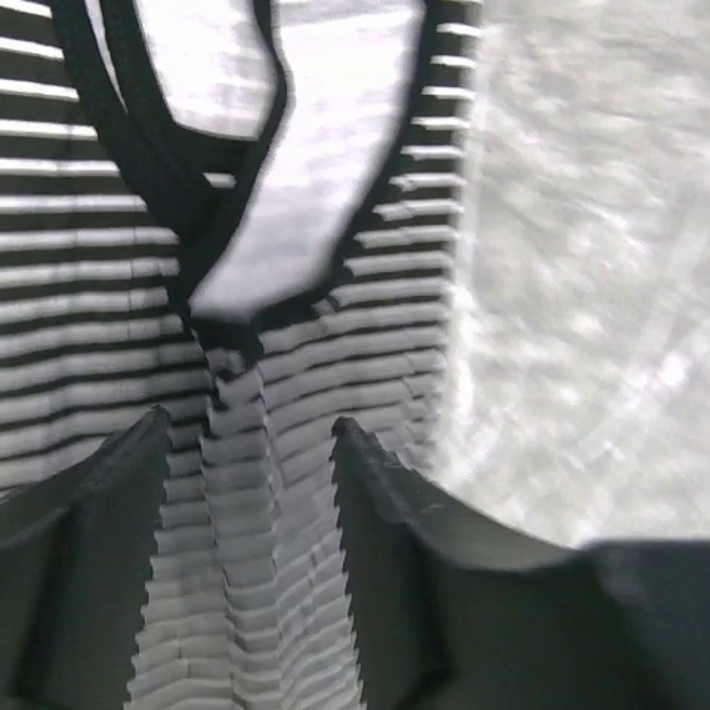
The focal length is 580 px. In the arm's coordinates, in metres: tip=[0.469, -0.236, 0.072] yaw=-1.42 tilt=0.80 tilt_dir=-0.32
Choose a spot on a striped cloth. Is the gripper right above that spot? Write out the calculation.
Striped cloth: pixel (40, 333)
Where the gripper would land: (190, 384)
Offset right in the image ≈ -0.046 m
Offset up in the image ≈ 0.020 m
Image right, in the arm's axes = (cos(yaw), sin(yaw)) = (cos(-1.42), sin(-1.42)) = (0.150, -0.989)
Image up, in the arm's axes = (-sin(yaw), cos(yaw)) = (0.989, 0.150)
Move = offset right × image right + offset up × image up = -0.046 × (0.150, -0.989) + 0.020 × (0.989, 0.150) = (0.013, 0.048) m
Goal = tip + move = (0.469, -0.236) + (0.013, 0.048) = (0.482, -0.188) m
Length of the move = √(0.013² + 0.048²) = 0.050 m
Lined up (within 0.02 m)? 0.050 ≥ 0.02, so no
